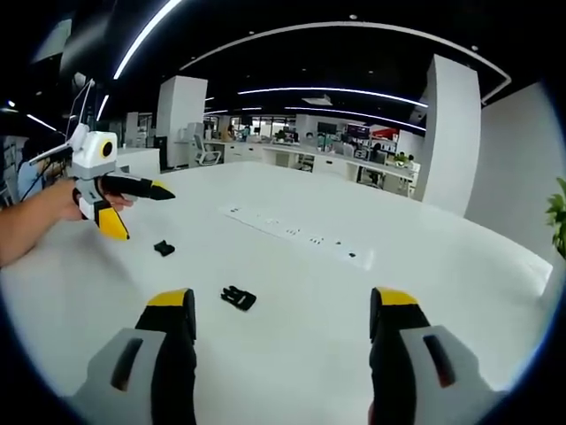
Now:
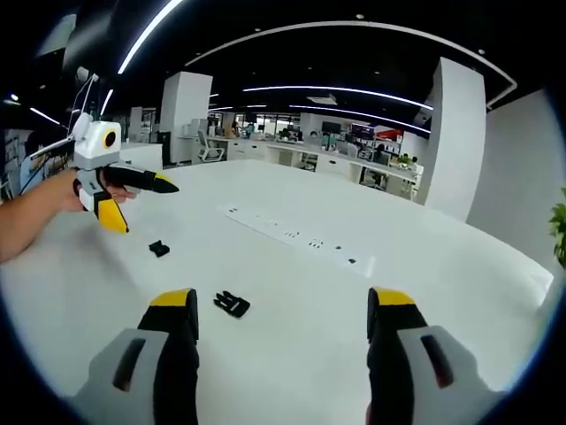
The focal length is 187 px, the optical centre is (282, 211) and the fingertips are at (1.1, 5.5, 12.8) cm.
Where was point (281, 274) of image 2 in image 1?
[284, 269]
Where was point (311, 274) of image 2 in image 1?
[313, 268]
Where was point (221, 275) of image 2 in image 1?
[225, 272]
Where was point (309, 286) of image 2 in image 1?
[311, 280]
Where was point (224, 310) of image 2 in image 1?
[231, 303]
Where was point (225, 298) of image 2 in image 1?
[232, 292]
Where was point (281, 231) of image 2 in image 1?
[282, 229]
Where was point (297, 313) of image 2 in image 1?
[300, 306]
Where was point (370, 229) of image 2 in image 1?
[368, 225]
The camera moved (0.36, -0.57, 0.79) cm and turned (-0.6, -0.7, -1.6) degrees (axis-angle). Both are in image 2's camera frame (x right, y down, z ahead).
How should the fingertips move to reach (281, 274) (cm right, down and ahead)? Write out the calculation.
In image 1: (284, 269)
Lens distortion: small
With the camera's turn undone = (284, 269) rotated by (0.6, 0.7, 1.6) degrees = (285, 267)
Disparity in y = 267 - 274 = -7 px, too small to triangulate
Estimated depth: about 20.4 cm
Right of the camera: about -0.1 cm
Down from the camera: about 7.1 cm
From the fingertips = (right, down, depth) - fingertips = (-0.1, 7.1, 20.4) - (1.1, 5.5, 12.8) = (-1.2, 1.6, 7.6) cm
If I closed now, would that point be between the fingertips? no
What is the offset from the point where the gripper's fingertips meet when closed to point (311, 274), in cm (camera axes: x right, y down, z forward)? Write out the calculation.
In image 1: (313, 268)
Lens distortion: small
With the camera's turn undone = (313, 268) rotated by (0.6, 0.7, 1.6) degrees = (314, 267)
Disparity in y = 267 - 274 = -7 px, too small to triangulate
Estimated depth: about 21.0 cm
Right of the camera: about 3.5 cm
Down from the camera: about 7.4 cm
From the fingertips = (right, down, depth) - fingertips = (3.5, 7.4, 21.0) - (1.1, 5.5, 12.8) = (2.4, 1.9, 8.2) cm
If I closed now, would that point be between the fingertips? no
